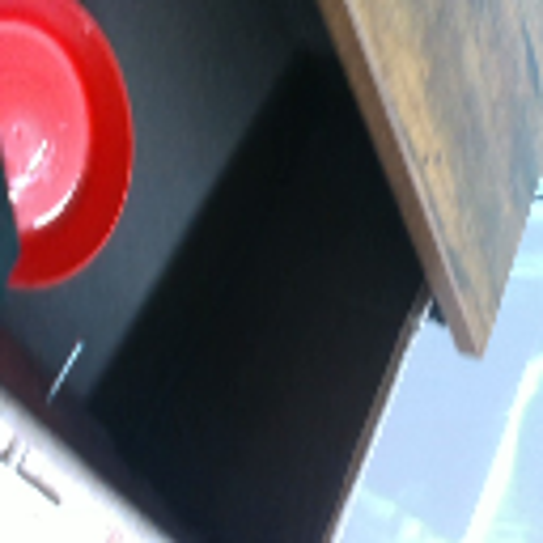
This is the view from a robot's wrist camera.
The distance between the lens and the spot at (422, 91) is 9.9 in.
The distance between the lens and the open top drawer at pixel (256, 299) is 16.2 in.
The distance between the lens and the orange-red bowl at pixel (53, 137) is 14.0 in.
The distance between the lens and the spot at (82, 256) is 13.1 in.
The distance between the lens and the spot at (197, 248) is 17.4 in.
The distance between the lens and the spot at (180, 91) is 16.7 in.
